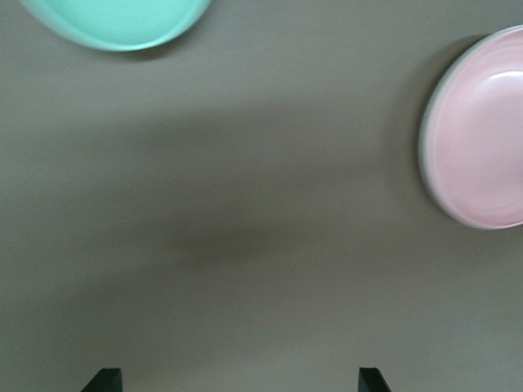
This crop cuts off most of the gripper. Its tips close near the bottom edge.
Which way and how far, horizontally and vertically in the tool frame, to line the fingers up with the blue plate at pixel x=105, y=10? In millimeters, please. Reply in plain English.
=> To center the blue plate at pixel x=105, y=10 on the tool axis, the gripper moves 114mm to the left and 213mm up.
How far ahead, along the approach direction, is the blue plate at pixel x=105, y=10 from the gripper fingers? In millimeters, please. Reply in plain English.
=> Ignoring sideways offset, the blue plate at pixel x=105, y=10 is ahead of the fingertips along the gripper's pointing direction by 160mm.
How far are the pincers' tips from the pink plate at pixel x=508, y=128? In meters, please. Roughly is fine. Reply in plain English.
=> The separation between the fingertips and the pink plate at pixel x=508, y=128 measures 0.40m.
